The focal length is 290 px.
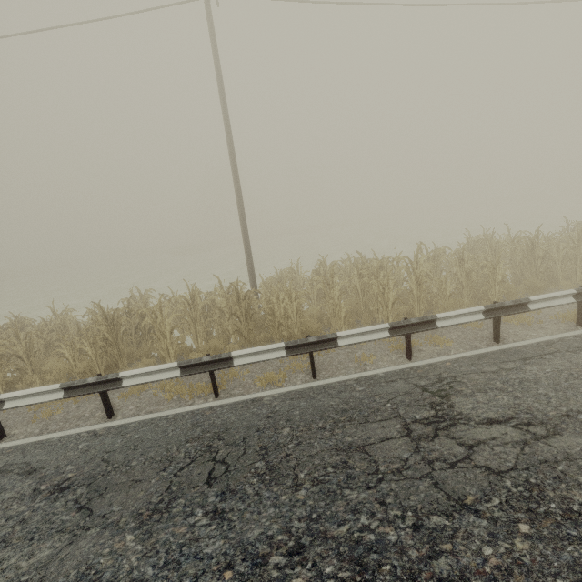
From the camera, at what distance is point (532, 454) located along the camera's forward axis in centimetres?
329

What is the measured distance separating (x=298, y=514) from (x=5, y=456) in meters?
5.04

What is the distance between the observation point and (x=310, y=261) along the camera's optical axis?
26.0 metres

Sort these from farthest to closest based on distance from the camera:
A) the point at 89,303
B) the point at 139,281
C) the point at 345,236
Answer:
the point at 345,236
the point at 139,281
the point at 89,303

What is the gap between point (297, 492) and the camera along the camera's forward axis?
326cm

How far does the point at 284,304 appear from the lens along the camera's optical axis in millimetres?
7445

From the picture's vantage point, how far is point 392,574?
94.4 inches

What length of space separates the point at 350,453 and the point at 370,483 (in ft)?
1.59

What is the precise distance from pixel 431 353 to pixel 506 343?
157 cm

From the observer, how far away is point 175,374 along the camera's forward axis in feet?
17.5

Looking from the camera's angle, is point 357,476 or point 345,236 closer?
point 357,476

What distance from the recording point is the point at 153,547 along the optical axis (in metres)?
2.89

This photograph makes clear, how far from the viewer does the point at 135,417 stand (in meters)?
5.30

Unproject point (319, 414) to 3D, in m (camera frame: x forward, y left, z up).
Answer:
(4.57, -0.45, -1.94)

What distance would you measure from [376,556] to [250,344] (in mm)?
5770

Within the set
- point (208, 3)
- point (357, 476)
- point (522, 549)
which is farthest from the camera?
point (208, 3)

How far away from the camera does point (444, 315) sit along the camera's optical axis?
18.8 feet

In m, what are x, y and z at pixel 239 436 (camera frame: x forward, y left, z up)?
(4.32, 0.76, -2.17)

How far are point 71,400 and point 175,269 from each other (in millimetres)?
30993

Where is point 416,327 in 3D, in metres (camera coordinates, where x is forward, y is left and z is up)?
(5.74, -2.47, -0.73)

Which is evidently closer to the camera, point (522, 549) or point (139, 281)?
point (522, 549)

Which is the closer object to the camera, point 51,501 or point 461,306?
point 51,501
